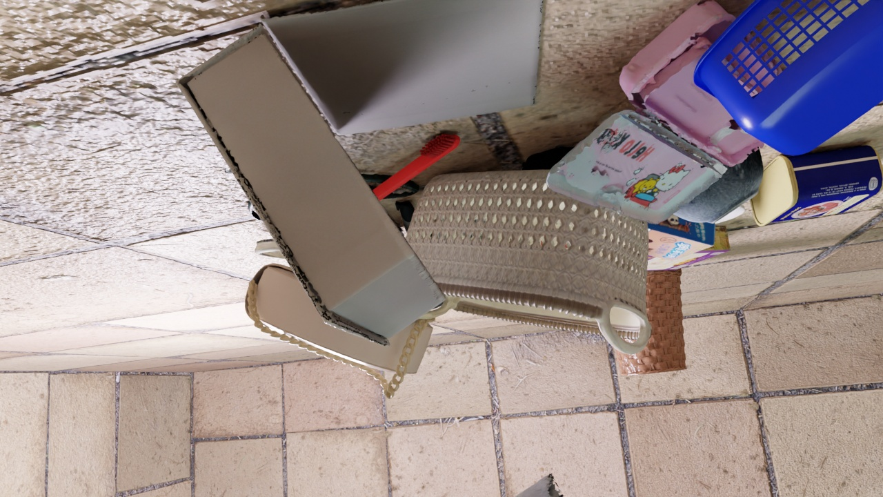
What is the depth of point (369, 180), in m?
0.62
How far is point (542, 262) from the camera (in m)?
0.54
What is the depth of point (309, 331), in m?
0.72
